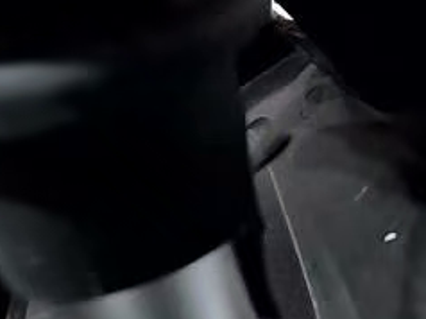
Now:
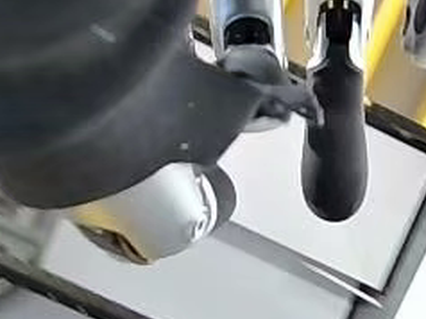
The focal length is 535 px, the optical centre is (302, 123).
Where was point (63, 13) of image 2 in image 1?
on the gripper
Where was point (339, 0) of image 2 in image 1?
moved
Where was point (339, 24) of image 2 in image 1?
moved
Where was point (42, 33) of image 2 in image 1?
on the gripper
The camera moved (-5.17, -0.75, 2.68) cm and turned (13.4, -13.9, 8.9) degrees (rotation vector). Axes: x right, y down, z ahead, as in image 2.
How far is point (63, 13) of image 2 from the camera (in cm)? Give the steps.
In image 1: it moves with the camera, so can't triangulate
Depth by eye ≈ 5.5 cm
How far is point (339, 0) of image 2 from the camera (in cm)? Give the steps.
In image 1: it moved, so can't triangulate
Depth by eye ≈ 14.1 cm
